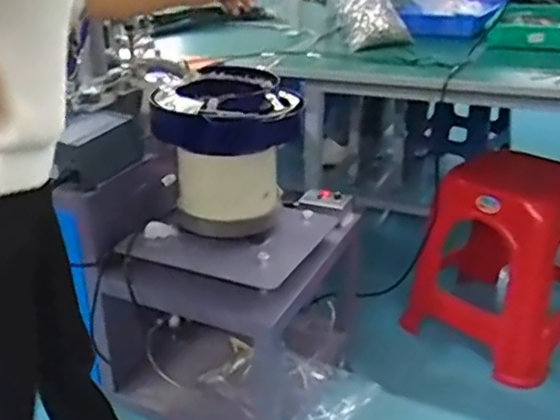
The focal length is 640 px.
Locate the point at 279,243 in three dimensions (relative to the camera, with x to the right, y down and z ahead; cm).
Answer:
(-0.2, 7.3, 141.7)

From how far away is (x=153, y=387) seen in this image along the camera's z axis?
151.6 centimetres

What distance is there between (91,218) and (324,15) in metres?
1.678

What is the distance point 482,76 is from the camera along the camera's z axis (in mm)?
1569

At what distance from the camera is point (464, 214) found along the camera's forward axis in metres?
1.822

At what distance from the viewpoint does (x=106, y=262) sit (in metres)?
1.308

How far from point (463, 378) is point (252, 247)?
97.2 centimetres

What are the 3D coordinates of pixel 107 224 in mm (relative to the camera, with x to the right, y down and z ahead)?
(-433, 36, 1582)

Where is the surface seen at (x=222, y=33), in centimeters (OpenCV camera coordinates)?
(-21.6, -66.5, 241.3)

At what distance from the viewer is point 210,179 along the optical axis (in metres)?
1.285

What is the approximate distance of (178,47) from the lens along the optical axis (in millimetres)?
2530

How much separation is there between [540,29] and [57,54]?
1507mm

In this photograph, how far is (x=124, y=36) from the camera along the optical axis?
1.654 metres

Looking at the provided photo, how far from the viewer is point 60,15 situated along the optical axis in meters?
0.866

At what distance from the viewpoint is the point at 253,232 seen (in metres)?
1.349

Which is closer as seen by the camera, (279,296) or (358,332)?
(279,296)

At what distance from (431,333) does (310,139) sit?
684 millimetres

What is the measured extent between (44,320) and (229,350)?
2.271ft

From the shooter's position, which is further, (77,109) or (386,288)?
(386,288)

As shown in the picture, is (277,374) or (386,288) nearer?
(277,374)

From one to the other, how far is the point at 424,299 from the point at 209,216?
877 mm

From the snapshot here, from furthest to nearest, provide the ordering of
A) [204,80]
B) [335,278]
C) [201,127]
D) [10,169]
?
[335,278] → [204,80] → [201,127] → [10,169]

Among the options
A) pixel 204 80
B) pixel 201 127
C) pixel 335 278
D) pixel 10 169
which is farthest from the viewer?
pixel 335 278
